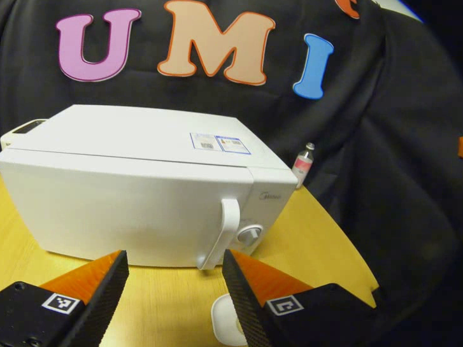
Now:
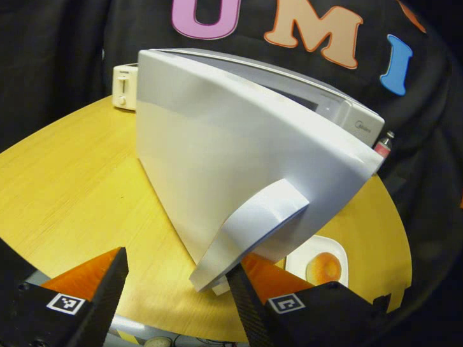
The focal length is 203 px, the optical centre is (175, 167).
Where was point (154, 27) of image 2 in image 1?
[44, 72]
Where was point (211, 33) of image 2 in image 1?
[101, 73]
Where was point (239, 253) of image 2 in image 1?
moved
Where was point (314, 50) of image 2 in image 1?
[216, 73]
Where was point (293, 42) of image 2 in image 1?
[190, 69]
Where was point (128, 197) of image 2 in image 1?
hidden
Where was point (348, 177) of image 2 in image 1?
moved
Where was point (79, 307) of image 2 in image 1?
on the gripper
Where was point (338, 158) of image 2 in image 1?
moved
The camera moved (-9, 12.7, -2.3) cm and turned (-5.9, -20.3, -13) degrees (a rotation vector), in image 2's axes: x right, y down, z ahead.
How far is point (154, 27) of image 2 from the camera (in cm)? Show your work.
In image 1: (44, 72)
Lens distortion: too large to triangulate
Depth ≈ 64.4 cm
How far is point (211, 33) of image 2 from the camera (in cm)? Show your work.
In image 1: (101, 73)
Lens distortion: too large to triangulate
Depth ≈ 58.4 cm
